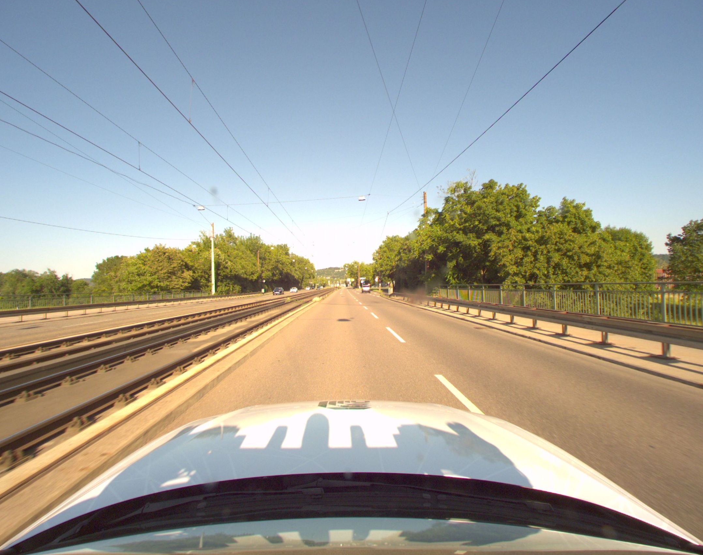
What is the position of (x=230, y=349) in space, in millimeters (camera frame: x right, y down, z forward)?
(-2584, 1521, 6596)

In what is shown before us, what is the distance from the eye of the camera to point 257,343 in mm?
7252

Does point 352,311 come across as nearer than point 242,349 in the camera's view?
No

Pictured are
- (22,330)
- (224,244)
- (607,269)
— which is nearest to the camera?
(22,330)

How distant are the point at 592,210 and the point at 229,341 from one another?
92.8 feet

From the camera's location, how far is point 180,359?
6.39 m

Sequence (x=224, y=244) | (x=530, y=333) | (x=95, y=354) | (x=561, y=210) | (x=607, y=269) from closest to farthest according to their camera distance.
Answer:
1. (x=95, y=354)
2. (x=530, y=333)
3. (x=607, y=269)
4. (x=561, y=210)
5. (x=224, y=244)

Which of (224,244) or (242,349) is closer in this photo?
(242,349)

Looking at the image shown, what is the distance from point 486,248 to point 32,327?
1215 inches

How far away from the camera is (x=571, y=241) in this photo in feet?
70.6

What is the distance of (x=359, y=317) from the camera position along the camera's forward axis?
562 inches

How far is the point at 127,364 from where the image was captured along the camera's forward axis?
6.08 metres

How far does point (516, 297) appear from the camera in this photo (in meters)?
17.4

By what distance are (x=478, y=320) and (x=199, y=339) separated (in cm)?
1009

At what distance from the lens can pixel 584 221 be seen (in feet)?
78.9

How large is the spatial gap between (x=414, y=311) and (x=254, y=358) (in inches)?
528

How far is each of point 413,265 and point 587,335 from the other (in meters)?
33.2

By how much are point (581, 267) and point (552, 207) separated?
241 inches

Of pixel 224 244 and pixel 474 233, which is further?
pixel 224 244

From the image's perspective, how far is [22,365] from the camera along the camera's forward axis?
223 inches

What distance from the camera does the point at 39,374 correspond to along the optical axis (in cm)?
516

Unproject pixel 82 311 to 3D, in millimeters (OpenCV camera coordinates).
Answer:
(-20002, 2504, 22746)

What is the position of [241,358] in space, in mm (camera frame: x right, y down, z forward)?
(-2098, 1523, 5893)
